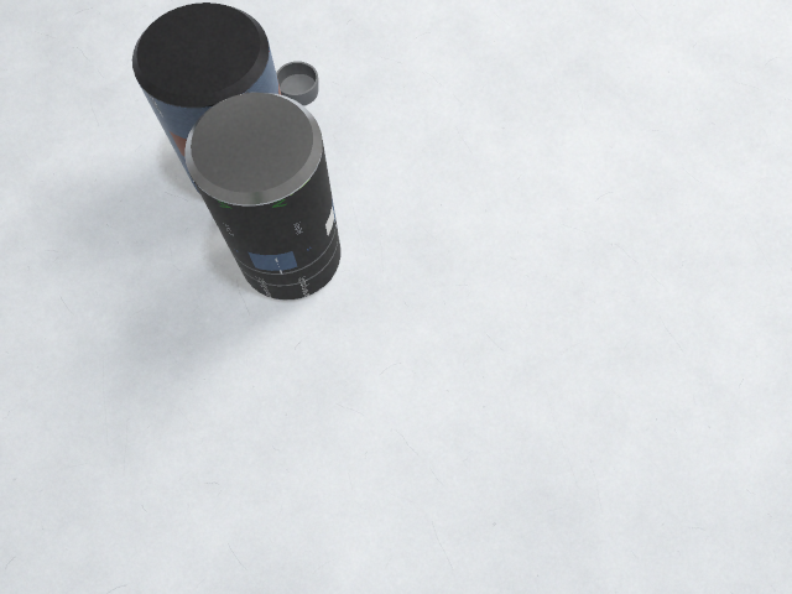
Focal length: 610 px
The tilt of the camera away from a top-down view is 23°.
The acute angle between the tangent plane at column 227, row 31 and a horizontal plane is 0°.
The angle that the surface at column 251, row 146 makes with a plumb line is 90°.
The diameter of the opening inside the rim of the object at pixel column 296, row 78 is 2.9 centimetres.
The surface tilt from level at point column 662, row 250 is 0°.
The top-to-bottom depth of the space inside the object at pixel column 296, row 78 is 1.0 centimetres.
